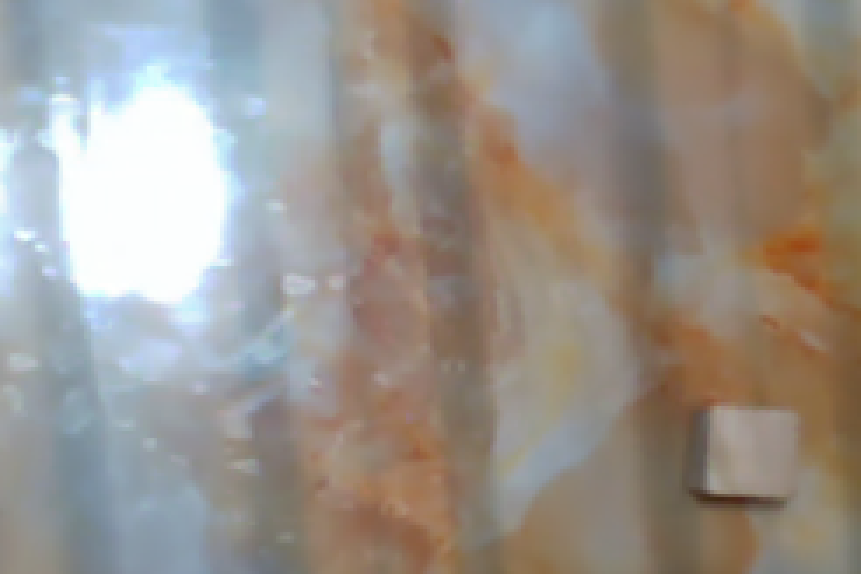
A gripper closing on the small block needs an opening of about 22 mm.
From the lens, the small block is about 345 mm away.
